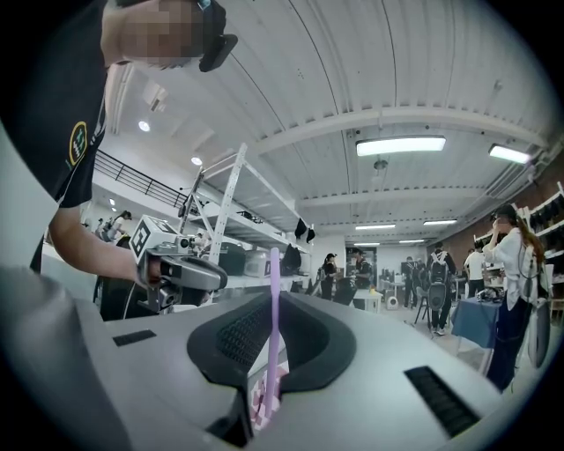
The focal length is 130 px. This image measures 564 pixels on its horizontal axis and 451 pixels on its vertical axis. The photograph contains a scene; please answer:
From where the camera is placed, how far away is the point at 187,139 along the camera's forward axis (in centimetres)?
190.8

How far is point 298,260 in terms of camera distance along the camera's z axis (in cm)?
162.4

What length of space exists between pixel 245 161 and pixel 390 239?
6.395 meters

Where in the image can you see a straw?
[275,273]

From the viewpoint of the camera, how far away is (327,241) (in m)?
5.387

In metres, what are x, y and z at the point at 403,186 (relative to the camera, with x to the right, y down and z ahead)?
(2.605, -0.842, 2.243)

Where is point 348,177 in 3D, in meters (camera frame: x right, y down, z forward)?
(1.303, -0.945, 2.402)

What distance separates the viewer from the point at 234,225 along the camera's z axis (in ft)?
3.228

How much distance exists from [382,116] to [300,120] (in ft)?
3.260

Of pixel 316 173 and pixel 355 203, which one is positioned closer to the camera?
pixel 316 173

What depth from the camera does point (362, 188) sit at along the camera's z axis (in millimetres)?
2620

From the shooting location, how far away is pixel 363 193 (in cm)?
276.1

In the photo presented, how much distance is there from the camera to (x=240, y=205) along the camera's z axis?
169.9 centimetres

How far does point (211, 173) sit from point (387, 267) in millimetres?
6815

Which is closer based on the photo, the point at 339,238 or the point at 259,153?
the point at 259,153

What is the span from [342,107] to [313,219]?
12.429ft

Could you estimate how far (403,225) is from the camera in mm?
3747

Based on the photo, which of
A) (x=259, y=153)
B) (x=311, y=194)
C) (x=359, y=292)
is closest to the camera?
(x=259, y=153)
